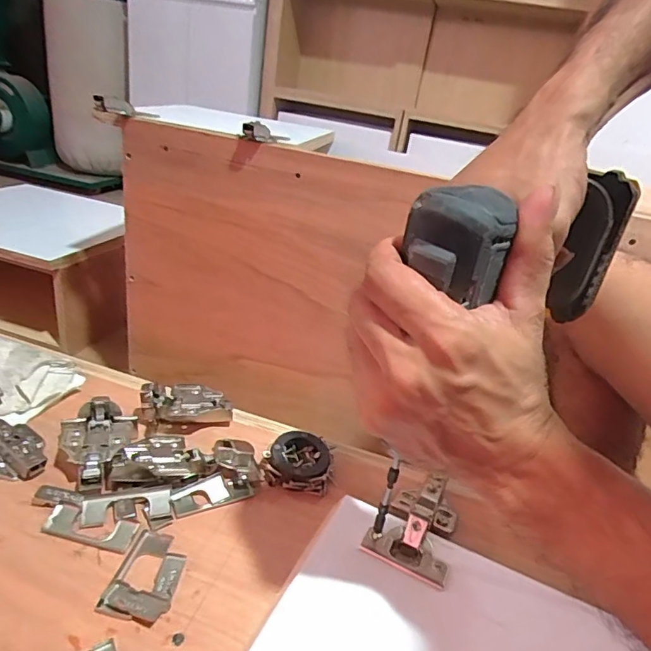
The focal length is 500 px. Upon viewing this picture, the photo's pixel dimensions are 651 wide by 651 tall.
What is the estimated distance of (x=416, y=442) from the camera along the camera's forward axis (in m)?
0.254

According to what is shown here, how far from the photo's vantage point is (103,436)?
1.364ft

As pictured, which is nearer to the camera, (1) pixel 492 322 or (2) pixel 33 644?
(1) pixel 492 322

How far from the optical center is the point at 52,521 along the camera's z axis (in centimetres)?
36.0

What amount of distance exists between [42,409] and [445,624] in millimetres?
383

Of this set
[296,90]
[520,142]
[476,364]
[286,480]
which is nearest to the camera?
[476,364]

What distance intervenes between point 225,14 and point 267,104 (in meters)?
0.410

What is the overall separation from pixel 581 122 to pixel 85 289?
98.5cm

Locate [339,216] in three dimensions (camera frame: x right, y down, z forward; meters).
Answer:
(0.019, -0.155, 0.716)

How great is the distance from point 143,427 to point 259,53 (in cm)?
206.2

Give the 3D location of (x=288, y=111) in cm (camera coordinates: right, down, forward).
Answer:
(-16.7, -96.6, 227.5)

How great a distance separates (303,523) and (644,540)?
257 mm

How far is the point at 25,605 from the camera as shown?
308 mm

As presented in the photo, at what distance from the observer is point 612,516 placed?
214 mm

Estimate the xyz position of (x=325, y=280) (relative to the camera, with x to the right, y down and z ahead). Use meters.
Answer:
(0.000, -0.067, 0.761)

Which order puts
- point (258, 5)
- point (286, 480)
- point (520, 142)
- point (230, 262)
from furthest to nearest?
point (258, 5), point (230, 262), point (286, 480), point (520, 142)

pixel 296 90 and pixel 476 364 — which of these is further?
pixel 296 90

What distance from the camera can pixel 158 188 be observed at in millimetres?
762

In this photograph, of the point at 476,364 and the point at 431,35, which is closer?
the point at 476,364

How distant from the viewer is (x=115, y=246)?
41.39 inches

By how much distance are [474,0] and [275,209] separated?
1814 millimetres

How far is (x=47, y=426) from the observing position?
0.449 meters

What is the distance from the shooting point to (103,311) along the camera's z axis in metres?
1.089
